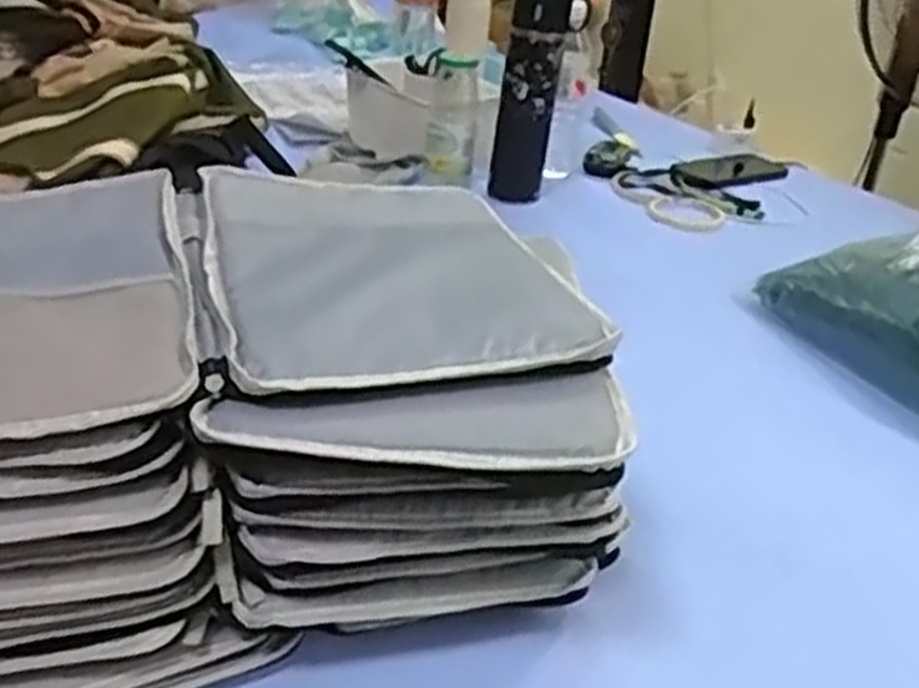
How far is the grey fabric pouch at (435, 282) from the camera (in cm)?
63.5
